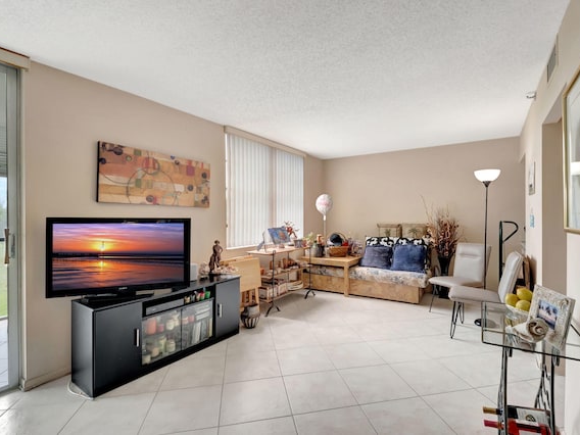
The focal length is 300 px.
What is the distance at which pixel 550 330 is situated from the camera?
1.28 metres

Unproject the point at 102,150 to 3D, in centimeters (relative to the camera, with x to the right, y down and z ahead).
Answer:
(-161, -58, 266)

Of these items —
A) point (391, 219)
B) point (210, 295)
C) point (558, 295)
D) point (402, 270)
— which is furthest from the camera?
point (391, 219)

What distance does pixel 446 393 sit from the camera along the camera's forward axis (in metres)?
2.09

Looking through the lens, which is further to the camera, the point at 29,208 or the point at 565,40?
the point at 29,208

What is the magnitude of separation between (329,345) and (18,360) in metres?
2.46

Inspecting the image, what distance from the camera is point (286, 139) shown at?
15.1ft

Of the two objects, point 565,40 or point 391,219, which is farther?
point 391,219

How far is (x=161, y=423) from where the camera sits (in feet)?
6.12

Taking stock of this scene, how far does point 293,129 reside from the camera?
404cm

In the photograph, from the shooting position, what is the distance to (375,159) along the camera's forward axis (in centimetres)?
556

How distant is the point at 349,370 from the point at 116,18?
2.89 meters

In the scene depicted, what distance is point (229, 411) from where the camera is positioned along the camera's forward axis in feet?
6.45

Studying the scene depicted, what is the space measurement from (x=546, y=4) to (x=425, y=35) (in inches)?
24.0

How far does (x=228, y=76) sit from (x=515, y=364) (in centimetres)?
347

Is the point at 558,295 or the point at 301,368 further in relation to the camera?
the point at 301,368

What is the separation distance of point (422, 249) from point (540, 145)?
7.74 ft

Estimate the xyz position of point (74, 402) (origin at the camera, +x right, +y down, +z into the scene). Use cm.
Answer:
(-146, 125, 210)

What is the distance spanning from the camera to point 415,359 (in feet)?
8.54

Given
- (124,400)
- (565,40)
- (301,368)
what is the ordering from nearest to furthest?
1. (565,40)
2. (124,400)
3. (301,368)

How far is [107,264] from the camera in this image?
246 centimetres

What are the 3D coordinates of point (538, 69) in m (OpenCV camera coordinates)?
(1.96, -1.16, 2.30)

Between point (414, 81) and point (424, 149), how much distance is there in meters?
2.85
